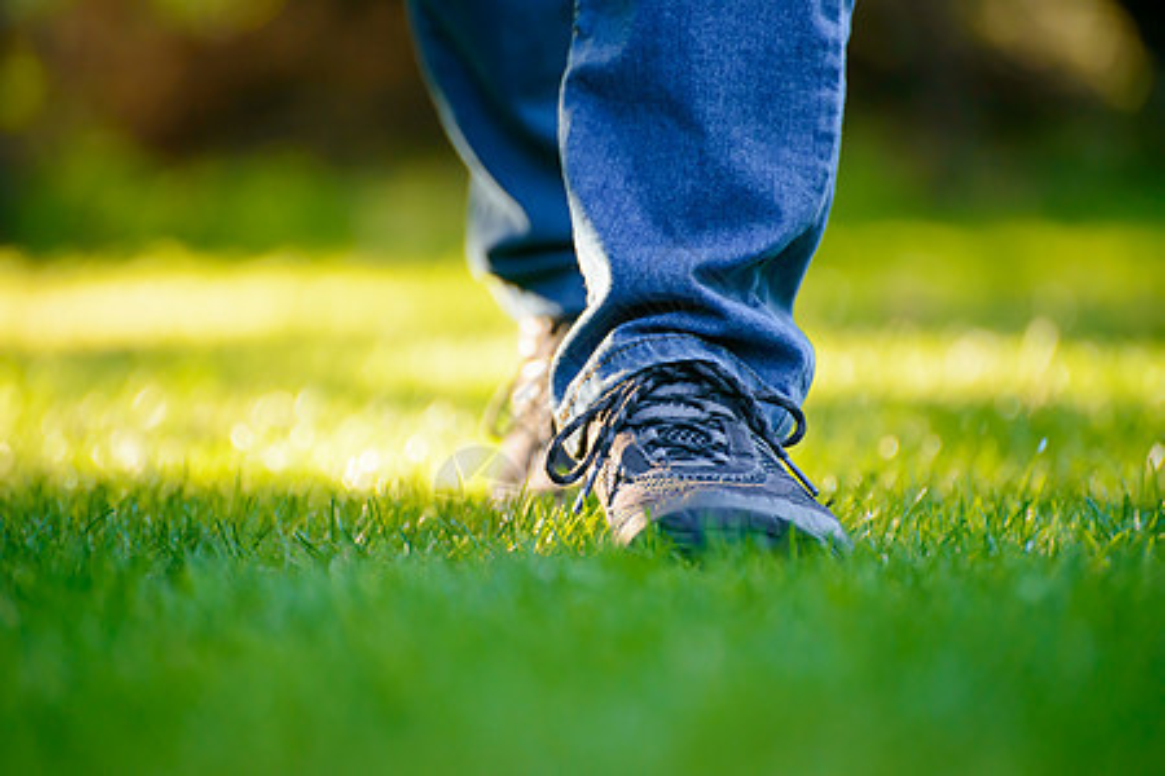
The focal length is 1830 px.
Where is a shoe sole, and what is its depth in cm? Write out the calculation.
Pixel: (733, 523)
Endpoints: (620, 526), (842, 528)
Apparent size = sqrt((842 - 620)^2 + (528 - 526)^2) = 222 px
Real size ≈ 10.4 cm
Depth = focal length * real size / apparent size = 1830 * 10.4 / 222 = 85.7 cm
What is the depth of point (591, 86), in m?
0.967
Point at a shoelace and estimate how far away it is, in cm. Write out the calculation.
Pixel: (687, 435)
Endpoints: (552, 441), (796, 404)
Apparent size = sqrt((796 - 552)^2 + (441 - 404)^2) = 247 px
Real size ≈ 12.7 cm
Depth = focal length * real size / apparent size = 1830 * 12.7 / 247 = 94.1 cm
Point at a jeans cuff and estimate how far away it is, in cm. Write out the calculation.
Pixel: (658, 355)
Endpoints: (578, 373), (801, 397)
Apparent size = sqrt((801 - 578)^2 + (397 - 373)^2) = 224 px
Real size ≈ 11.6 cm
Depth = focal length * real size / apparent size = 1830 * 11.6 / 224 = 94.8 cm
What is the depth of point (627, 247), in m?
0.950
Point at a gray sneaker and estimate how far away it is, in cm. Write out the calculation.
Pixel: (689, 461)
Endpoints: (565, 428), (840, 523)
Apparent size = sqrt((840 - 565)^2 + (523 - 428)^2) = 291 px
Real size ≈ 14.6 cm
Depth = focal length * real size / apparent size = 1830 * 14.6 / 291 = 91.8 cm
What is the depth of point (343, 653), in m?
0.735
